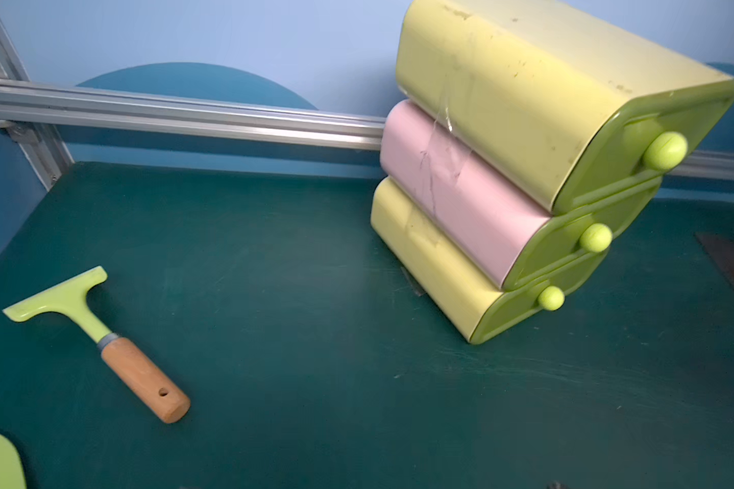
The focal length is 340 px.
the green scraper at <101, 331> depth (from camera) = 27.1 centimeters
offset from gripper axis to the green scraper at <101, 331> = Left: 21.6 centimeters and down: 6.3 centimeters
